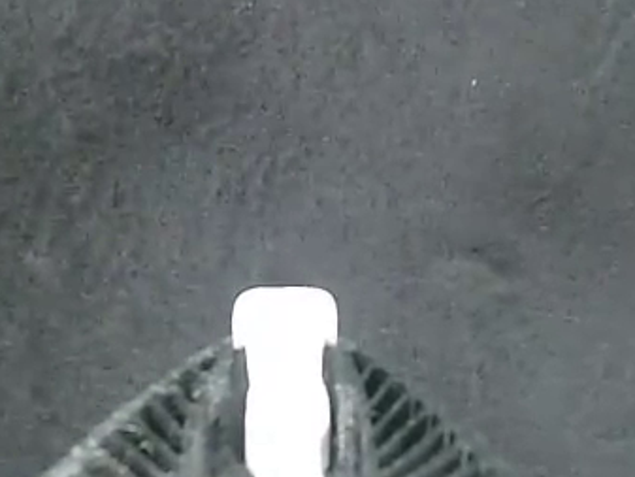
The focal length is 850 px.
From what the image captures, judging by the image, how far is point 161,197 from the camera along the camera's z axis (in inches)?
7.60

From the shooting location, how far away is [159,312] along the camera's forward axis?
0.200 metres

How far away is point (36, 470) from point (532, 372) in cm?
12.3

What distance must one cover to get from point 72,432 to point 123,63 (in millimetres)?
89

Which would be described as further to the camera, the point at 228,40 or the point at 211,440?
the point at 228,40

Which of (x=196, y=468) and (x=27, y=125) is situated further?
(x=27, y=125)

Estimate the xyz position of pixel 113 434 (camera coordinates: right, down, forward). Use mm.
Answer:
(-25, 24, 103)

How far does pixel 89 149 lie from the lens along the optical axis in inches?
7.52

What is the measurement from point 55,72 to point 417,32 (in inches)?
3.09

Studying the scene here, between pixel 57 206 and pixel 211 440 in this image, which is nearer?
pixel 211 440

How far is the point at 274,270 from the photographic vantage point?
7.75 inches

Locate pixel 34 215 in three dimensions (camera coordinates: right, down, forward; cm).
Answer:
(-6.4, -0.5, 19.5)

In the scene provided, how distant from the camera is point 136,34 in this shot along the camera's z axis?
18.5 centimetres

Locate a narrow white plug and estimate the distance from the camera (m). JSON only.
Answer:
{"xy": [285, 353], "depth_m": 0.127}

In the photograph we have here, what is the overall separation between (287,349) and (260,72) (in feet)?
0.259

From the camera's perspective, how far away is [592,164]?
19.0 centimetres

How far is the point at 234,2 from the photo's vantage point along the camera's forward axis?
0.600 ft

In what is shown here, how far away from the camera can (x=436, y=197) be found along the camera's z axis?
0.192 m
